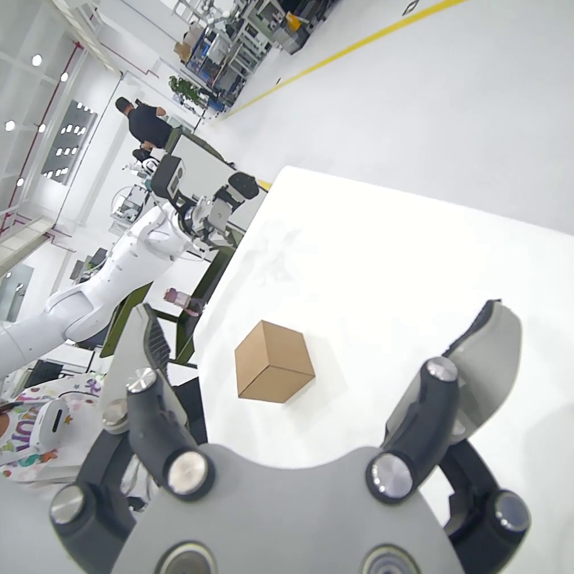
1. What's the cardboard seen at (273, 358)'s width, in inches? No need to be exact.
About 4 in.
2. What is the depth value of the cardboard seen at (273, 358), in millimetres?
The camera is 366 mm from the cardboard seen at (273, 358).
